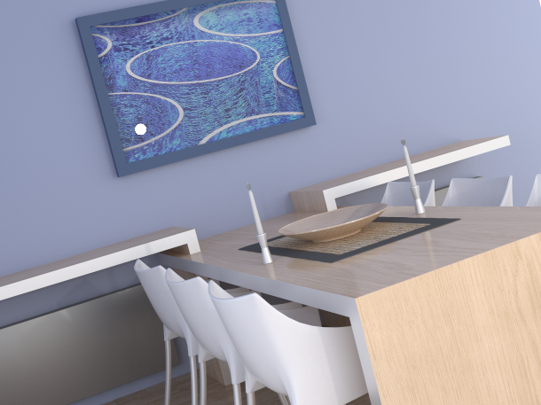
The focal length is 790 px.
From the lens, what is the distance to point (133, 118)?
4.35 meters

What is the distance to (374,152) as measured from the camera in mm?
5013

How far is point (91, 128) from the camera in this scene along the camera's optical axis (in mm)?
4333

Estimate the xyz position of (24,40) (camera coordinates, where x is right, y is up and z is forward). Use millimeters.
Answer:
(-1333, 879, 4194)

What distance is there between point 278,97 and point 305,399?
2.58m

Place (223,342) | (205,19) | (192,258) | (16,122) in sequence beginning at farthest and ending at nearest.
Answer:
(205,19), (16,122), (192,258), (223,342)

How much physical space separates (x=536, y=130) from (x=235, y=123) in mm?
2229

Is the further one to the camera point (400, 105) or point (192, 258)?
point (400, 105)

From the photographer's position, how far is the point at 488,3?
5.35 m

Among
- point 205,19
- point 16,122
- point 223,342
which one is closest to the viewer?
point 223,342

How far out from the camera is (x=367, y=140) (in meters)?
4.99

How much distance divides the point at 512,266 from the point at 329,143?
97.1 inches

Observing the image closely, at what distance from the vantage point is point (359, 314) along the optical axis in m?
2.32

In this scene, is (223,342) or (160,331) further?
(160,331)

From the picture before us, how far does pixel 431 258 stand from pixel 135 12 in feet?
8.25

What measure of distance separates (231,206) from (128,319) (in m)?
0.90

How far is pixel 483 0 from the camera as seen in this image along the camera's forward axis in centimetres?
534

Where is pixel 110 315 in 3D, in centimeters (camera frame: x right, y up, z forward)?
(-88, -62, 429)

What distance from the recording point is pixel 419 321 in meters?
2.40

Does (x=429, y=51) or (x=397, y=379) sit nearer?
(x=397, y=379)

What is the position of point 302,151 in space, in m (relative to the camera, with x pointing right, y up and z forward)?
(0.20, 0.31, 4.82)

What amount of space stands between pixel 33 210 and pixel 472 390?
2.64m

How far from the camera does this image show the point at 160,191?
448 centimetres
